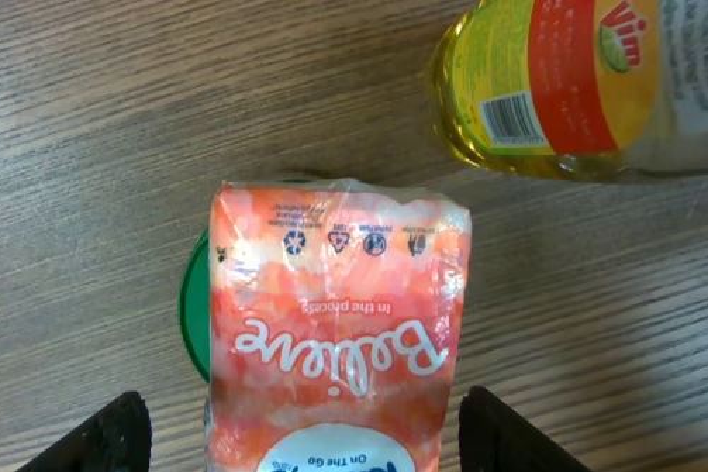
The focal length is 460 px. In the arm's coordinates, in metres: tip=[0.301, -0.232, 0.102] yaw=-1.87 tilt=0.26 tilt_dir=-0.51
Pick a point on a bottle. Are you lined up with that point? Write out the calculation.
Bottle: at (594, 90)
Going straight down, the gripper lands at: (301, 413)
Gap right in the picture ≈ 0.064 m
Gap up in the picture ≈ 0.068 m
Picture right, in the arm's axes = (cos(yaw), sin(yaw)) = (cos(-1.87), sin(-1.87)) = (-0.295, -0.956)
Picture up, in the arm's axes = (-sin(yaw), cos(yaw)) = (0.956, -0.295)
Move = gap right × picture right + gap up × picture up = 0.064 × (-0.295, -0.956) + 0.068 × (0.956, -0.295) = (0.046, -0.081) m
Target = tip + move = (0.301, -0.232) + (0.046, -0.081) = (0.347, -0.313) m
Length of the move = √(0.046² + (-0.081)²) = 0.093 m
Lined up (within 0.02 m)? 0.093 ≥ 0.02, so no
